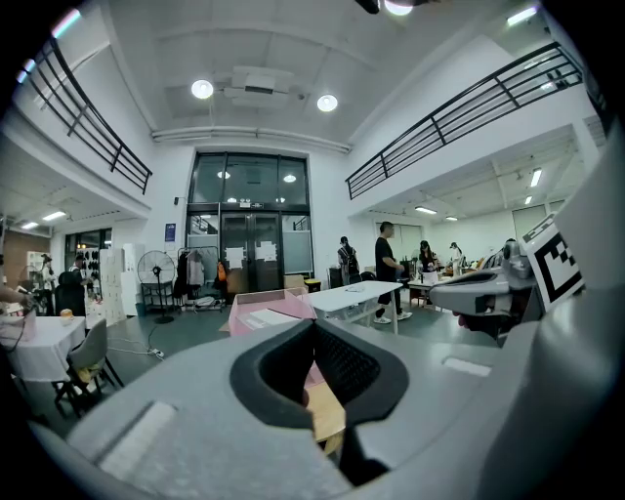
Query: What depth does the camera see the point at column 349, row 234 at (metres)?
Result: 4.51 metres.
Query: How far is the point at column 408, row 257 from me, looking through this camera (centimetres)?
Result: 540 centimetres.
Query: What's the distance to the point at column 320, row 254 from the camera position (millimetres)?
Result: 4149 millimetres.
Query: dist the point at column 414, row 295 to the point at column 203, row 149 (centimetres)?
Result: 674 centimetres.
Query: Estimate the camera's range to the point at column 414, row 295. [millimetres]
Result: 2675 millimetres.
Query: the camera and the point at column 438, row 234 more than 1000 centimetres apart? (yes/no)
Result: No.
